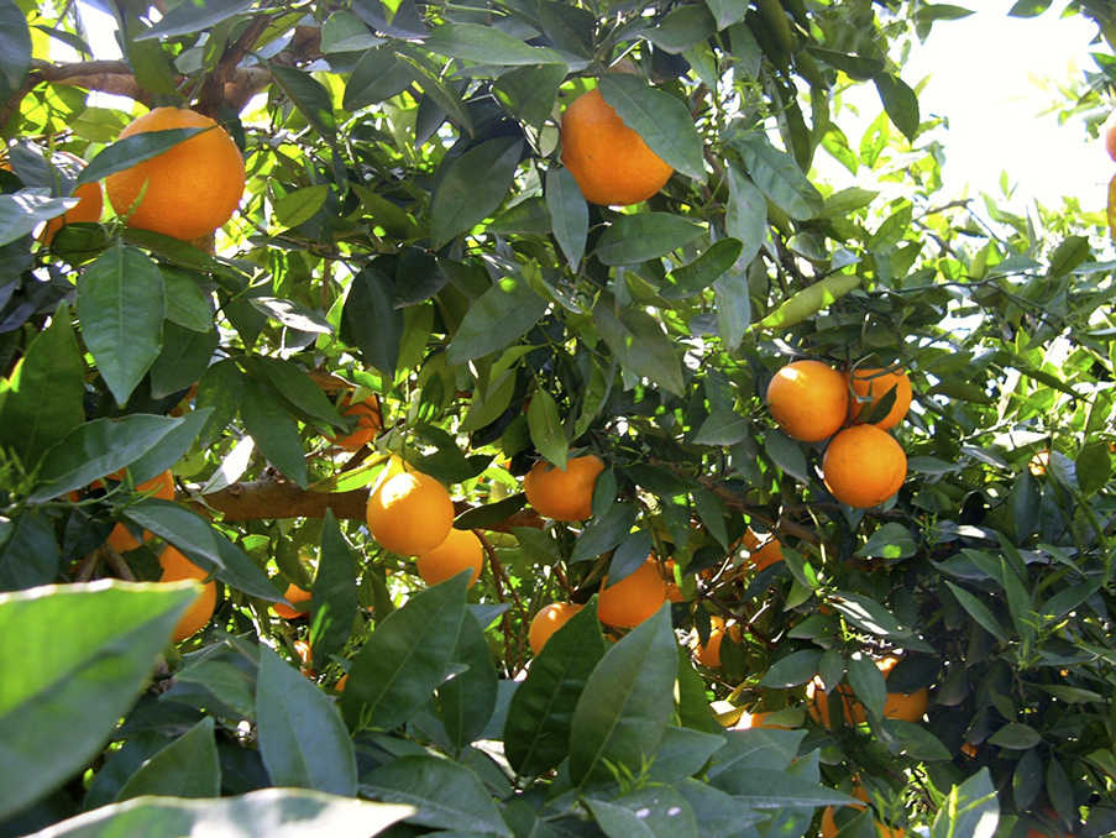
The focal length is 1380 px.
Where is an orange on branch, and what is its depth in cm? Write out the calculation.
Position in the image: (181, 178)
Edge pixels: (122, 216), (235, 142)
Span in the image = √((235 - 122)² + (216 - 142)²) = 135 px
Physical span ≈ 8.3 cm
Depth = focal length × physical span / span in the image = 1380 × 8.3 / 135 = 84.8 cm
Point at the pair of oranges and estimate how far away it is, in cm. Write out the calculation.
Position in the image: (826, 418)
Edge pixels: (794, 362), (897, 491)
Span in the image = √((897 - 794)² + (491 - 362)²) = 165 px
Physical span ≈ 13.3 cm
Depth = focal length × physical span / span in the image = 1380 × 13.3 / 165 = 111.2 cm
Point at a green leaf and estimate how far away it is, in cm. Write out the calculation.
Position in the image: (625, 703)
Edge pixels: (583, 786), (669, 606)
Span in the image = √((669 - 583)² + (786 - 606)²) = 199 px
Physical span ≈ 8.5 cm
Depth = focal length × physical span / span in the image = 1380 × 8.5 / 199 = 58.9 cm
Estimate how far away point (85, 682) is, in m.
0.428
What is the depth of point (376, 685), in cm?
61.4
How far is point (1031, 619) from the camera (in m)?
1.049
